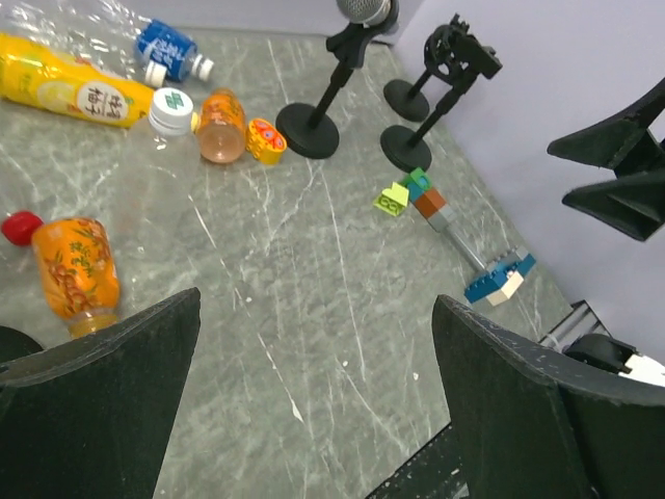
1. distance from camera to the orange bottle located at (75, 268) in cm?
The orange bottle located at (75, 268) is at a depth of 35.9cm.
2. How far is pixel (454, 141) from where the picture was taken in cm?
Looking through the camera, pixel (454, 141) is about 87.4cm away.
3. the depth at pixel (319, 82) in cm?
The photo places pixel (319, 82) at a depth of 75.4cm.
4. How far back from the lens is pixel (316, 350) in cm?
From where the picture was taken, pixel (316, 350) is about 49.6cm away.
